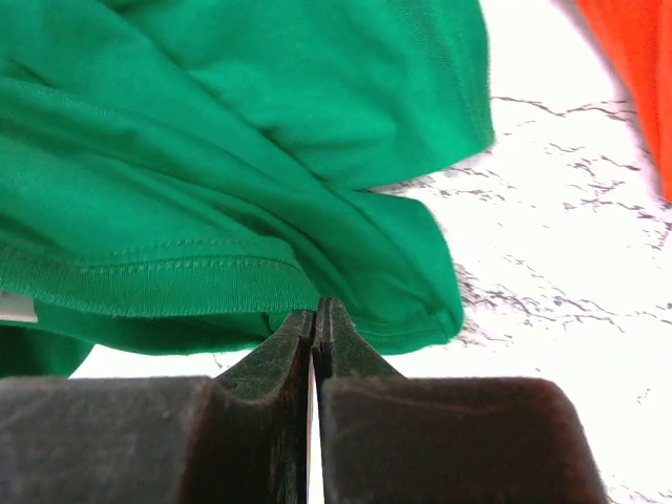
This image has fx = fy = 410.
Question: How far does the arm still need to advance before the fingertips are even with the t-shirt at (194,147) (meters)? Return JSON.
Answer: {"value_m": 0.082}

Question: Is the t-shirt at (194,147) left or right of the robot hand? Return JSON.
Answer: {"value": "left"}

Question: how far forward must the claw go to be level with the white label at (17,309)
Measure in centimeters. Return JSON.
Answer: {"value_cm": 0.9}

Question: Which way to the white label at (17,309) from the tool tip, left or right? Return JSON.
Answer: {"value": "left"}

